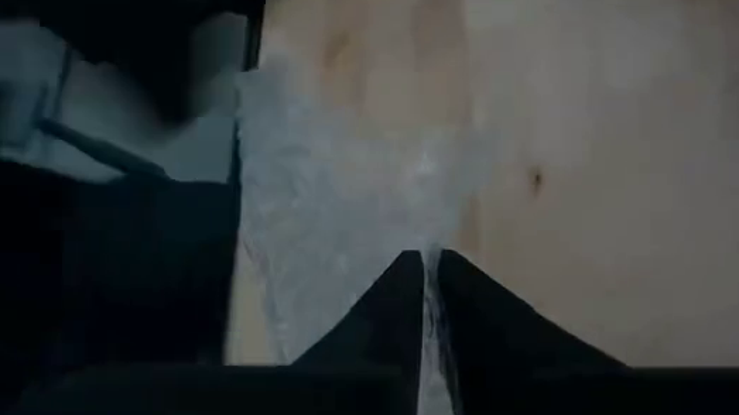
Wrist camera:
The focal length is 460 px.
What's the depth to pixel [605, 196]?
Roughly 25.9 centimetres.
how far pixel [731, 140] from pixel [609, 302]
Close to 10.9 centimetres.
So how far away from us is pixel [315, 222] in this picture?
Maybe 35.1 centimetres.
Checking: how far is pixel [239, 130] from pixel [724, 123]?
Looks like 36.6 centimetres.
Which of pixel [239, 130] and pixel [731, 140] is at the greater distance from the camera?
Pixel [239, 130], by depth.
